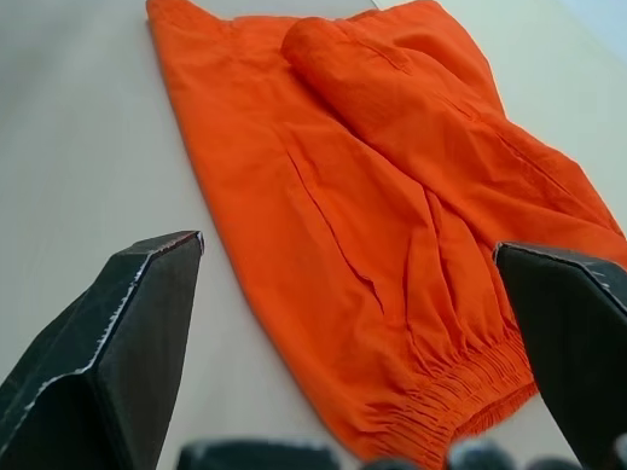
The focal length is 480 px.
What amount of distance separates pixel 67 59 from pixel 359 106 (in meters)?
0.180

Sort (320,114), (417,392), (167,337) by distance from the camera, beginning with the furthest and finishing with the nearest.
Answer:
(320,114) > (417,392) > (167,337)

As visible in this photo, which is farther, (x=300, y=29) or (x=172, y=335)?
(x=300, y=29)

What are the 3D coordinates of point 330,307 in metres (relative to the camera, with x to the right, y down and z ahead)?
(0.008, 0.033, 0.224)

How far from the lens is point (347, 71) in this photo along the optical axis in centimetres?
29.3

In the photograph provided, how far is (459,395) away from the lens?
20.0cm

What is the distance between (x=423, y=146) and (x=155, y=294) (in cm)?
23.7

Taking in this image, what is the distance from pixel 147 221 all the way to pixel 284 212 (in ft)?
0.228

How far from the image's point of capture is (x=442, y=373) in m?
0.206

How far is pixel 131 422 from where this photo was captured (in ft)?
0.213

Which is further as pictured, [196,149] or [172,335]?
[196,149]

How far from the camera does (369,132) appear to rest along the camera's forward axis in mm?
290

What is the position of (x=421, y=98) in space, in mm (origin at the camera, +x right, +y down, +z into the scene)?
(65, -83, 285)

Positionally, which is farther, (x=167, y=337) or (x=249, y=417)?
(x=249, y=417)

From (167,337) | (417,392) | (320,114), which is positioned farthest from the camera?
(320,114)

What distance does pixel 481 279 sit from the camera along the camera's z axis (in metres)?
0.243

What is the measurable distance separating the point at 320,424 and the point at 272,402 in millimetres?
22

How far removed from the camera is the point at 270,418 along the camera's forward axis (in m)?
0.201

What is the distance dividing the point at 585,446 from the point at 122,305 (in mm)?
72

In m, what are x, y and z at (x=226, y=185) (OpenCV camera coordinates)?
(-0.047, -0.027, 0.256)

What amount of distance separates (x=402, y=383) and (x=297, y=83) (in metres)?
0.204

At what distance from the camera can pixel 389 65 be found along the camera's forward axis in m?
0.300

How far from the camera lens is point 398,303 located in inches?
9.01
